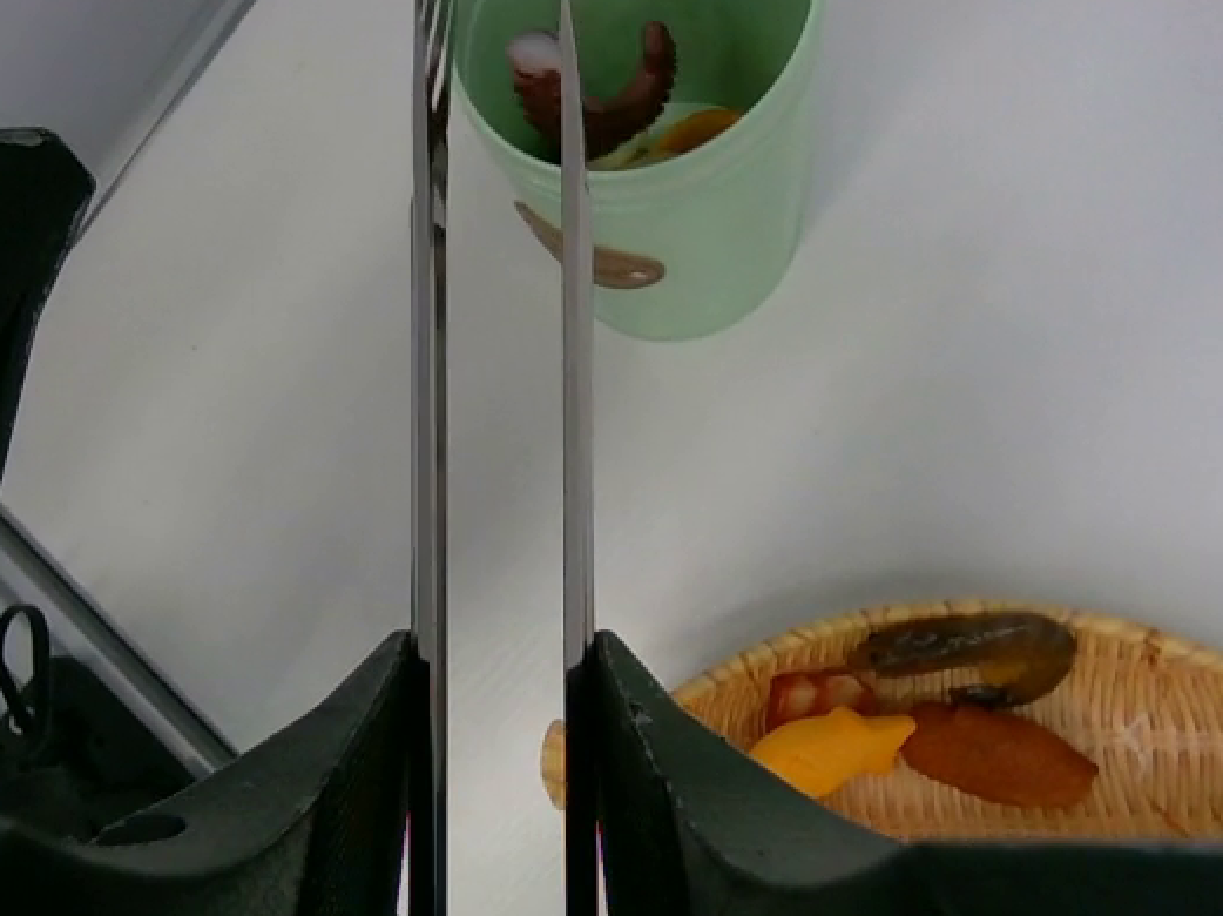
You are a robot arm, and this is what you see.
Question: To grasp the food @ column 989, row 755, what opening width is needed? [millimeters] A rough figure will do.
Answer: 32 millimeters

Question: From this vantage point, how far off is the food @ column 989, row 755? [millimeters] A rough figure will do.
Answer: 331 millimeters

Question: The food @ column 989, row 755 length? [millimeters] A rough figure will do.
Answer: 63 millimeters

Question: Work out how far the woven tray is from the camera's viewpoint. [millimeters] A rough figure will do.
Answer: 320 millimeters

